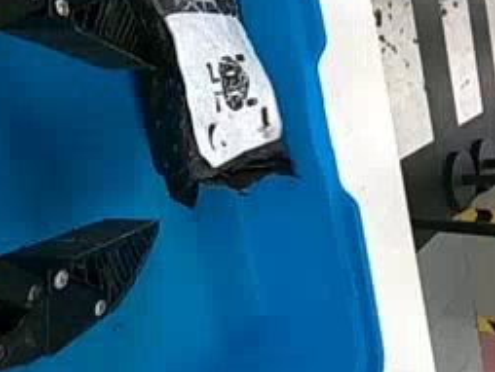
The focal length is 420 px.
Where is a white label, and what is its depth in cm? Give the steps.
Pixel: (230, 94)
Opposite edges: (207, 15), (244, 150)
Span in pixels = √((244 − 207)² + (150 − 15)²) = 140 px
Real span ≈ 7.0 cm
Distance from the camera = focal length × real span / span in pixels = 420 × 7.0 / 140 = 21.0 cm
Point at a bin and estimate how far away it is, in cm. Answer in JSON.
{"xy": [250, 304], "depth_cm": 27.0}
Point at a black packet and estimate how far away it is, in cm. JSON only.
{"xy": [205, 90], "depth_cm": 20.0}
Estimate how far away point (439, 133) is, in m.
2.215
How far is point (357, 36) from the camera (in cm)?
37.9
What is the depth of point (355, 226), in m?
0.240
